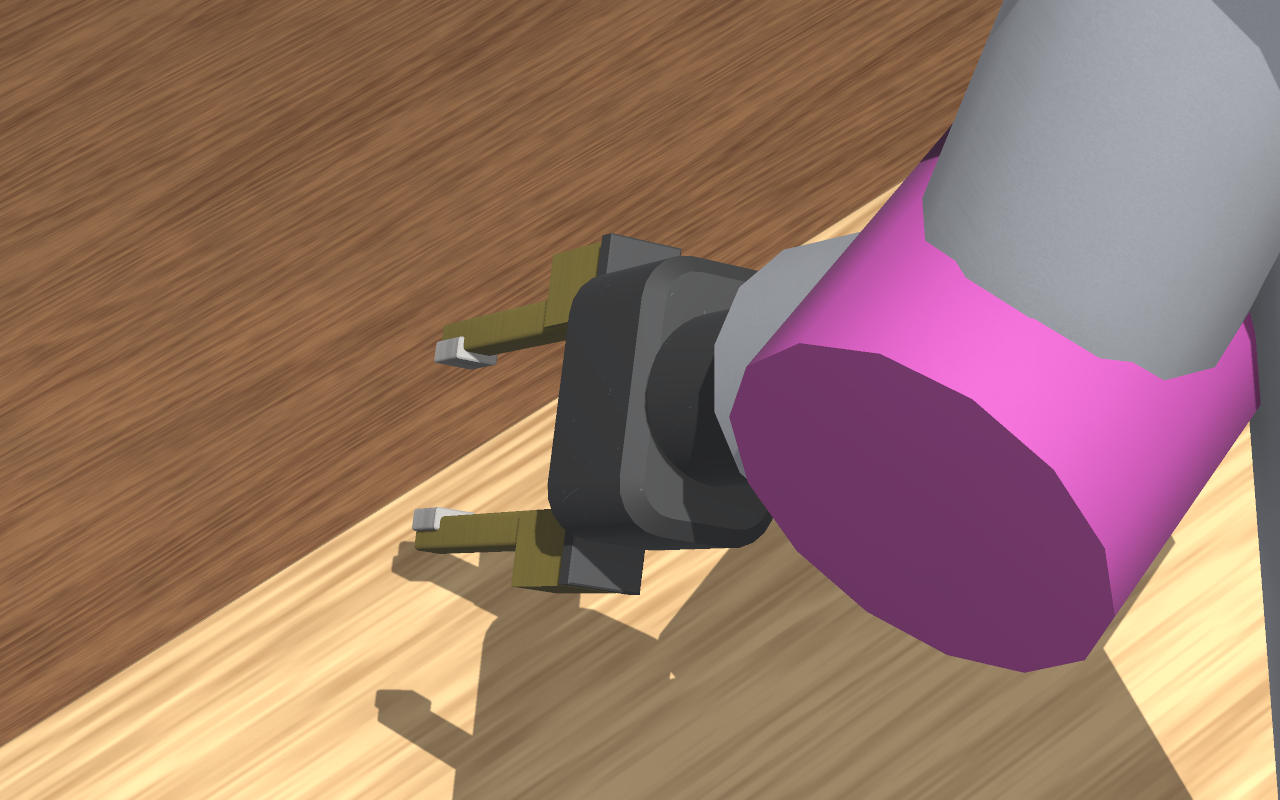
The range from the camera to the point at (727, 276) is 59 cm.
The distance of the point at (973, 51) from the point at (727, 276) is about 154 cm.
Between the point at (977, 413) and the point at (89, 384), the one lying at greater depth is the point at (89, 384).
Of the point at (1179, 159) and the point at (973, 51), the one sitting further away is the point at (973, 51).
